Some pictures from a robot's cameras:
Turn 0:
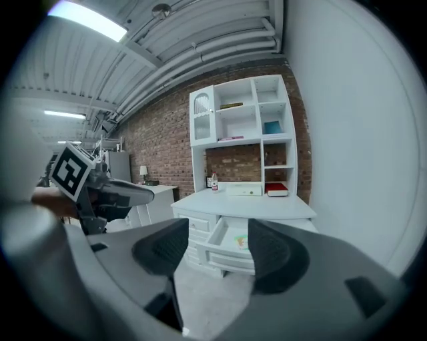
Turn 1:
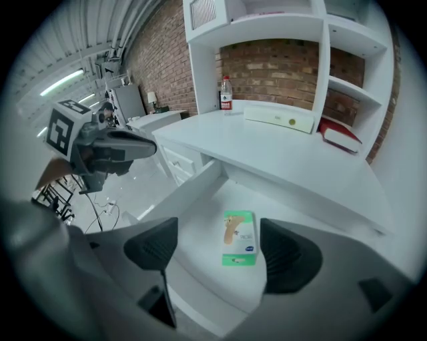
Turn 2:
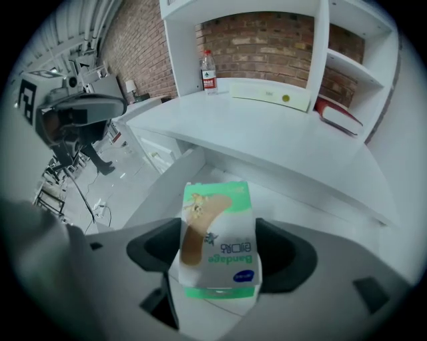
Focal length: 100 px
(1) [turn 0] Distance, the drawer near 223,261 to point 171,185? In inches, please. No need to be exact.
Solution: 60
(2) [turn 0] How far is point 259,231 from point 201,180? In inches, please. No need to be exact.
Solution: 45
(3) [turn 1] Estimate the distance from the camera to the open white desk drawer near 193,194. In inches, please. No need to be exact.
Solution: 11
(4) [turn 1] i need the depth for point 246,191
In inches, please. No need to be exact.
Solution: 12
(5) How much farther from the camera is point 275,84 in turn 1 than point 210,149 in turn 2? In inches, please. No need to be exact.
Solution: 9
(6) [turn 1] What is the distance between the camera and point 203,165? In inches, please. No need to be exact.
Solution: 13
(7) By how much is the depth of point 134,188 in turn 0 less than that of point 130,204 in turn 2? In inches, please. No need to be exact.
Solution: 31
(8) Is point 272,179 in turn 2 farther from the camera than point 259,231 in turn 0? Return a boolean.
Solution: true
